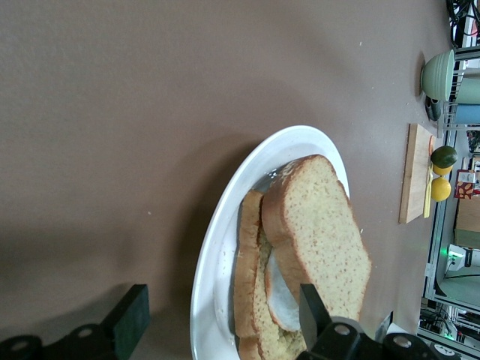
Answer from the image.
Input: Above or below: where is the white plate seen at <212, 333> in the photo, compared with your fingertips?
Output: In the photo, the white plate seen at <212, 333> is below the fingertips.
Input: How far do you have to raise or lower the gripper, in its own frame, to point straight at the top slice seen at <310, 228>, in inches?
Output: You'd move 1.0 in up.
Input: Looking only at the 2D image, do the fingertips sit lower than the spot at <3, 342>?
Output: No.
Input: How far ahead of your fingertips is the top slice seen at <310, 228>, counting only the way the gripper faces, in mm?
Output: That'd be 49 mm.
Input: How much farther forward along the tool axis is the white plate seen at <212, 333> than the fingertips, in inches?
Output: Around 0.9 in to go.
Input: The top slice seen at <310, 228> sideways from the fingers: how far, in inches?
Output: Maybe 2.4 in right.
